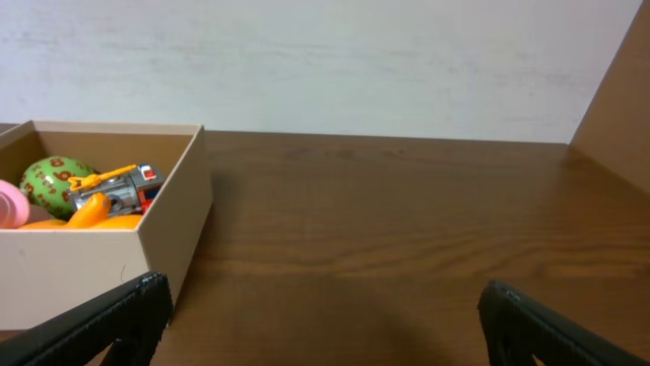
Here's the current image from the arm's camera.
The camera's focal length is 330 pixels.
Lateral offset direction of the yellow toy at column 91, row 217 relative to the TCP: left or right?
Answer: left
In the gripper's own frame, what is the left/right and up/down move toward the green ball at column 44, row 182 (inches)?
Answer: left 10.9 inches / down 2.5 inches
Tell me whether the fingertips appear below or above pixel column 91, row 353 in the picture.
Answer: above
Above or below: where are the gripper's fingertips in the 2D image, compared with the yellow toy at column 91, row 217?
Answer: below
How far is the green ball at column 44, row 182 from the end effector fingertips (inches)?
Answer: 14.2 inches
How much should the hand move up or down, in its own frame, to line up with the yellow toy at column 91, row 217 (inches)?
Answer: down 2.8 inches
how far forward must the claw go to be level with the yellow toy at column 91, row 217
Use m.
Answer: 0.168 meters
